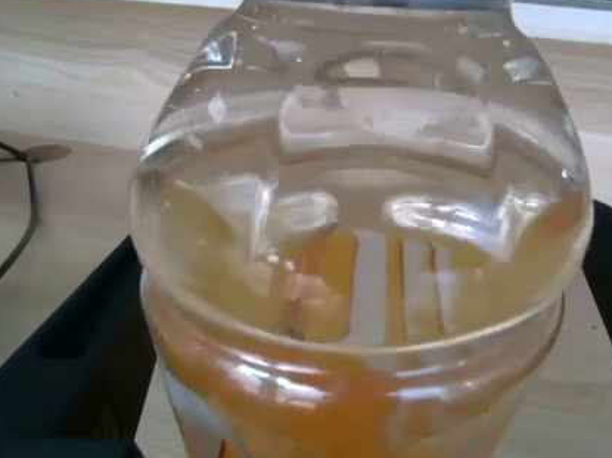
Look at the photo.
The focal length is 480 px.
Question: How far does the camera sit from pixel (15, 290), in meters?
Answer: Roughly 0.332 meters.

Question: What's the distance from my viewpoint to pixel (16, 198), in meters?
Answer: Roughly 0.440 meters.

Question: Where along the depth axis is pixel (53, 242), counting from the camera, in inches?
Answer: Roughly 15.0 inches.

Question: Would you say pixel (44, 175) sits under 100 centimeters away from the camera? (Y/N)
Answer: Y.

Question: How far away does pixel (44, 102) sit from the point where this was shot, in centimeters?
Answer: Roughly 54.2 centimeters.

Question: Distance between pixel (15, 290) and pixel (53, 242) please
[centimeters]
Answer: Roughly 5.9 centimeters.

